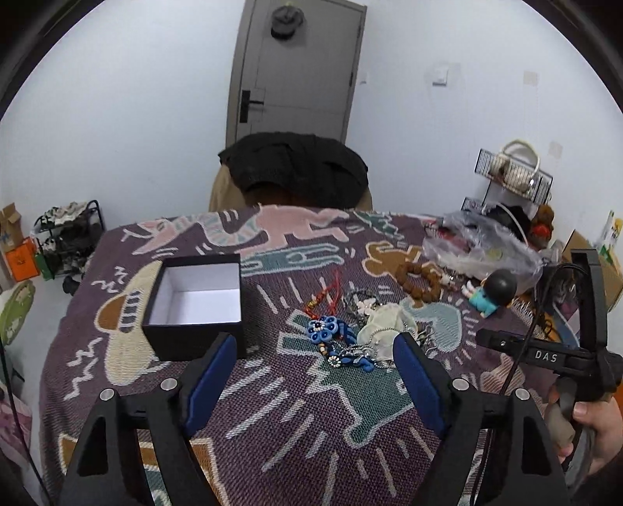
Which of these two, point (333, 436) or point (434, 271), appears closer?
point (333, 436)

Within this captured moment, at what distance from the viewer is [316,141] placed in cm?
72.7

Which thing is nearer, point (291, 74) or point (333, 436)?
point (333, 436)

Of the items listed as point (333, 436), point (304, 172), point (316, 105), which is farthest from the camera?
point (316, 105)

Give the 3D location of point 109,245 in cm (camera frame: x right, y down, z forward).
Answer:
(-40.1, -4.9, 34.4)

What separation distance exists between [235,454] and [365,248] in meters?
0.40

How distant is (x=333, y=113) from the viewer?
1.50 meters

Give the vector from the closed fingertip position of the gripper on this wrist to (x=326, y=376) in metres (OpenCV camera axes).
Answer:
(0.014, 0.077, 0.104)

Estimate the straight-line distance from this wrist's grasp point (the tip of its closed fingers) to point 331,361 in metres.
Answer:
0.13

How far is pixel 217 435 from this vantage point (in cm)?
16.5

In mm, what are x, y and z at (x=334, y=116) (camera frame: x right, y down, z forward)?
(156, -1153, 1520)

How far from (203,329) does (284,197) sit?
0.61m

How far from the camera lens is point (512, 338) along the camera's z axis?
0.522 feet

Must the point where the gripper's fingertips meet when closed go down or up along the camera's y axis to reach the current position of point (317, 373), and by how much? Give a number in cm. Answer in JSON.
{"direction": "down", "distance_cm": 7.3}

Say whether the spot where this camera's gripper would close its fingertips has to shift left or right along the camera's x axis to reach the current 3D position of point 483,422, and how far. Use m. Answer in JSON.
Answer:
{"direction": "right", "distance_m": 0.056}

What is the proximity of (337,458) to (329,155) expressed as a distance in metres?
0.77

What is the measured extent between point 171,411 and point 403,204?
1.35 meters

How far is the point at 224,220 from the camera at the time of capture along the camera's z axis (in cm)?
45.5

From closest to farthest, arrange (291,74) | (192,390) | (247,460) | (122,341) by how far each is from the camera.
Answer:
1. (192,390)
2. (247,460)
3. (122,341)
4. (291,74)

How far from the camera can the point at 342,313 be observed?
12.45 inches

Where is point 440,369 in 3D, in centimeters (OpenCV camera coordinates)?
(4.8, 3.8, 7.7)

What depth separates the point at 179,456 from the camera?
1.55 inches

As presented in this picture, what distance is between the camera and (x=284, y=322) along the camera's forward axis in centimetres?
28.9

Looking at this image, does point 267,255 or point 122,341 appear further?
point 267,255

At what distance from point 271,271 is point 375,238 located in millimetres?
249

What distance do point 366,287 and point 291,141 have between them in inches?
22.12

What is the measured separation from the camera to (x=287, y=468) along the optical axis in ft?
0.50
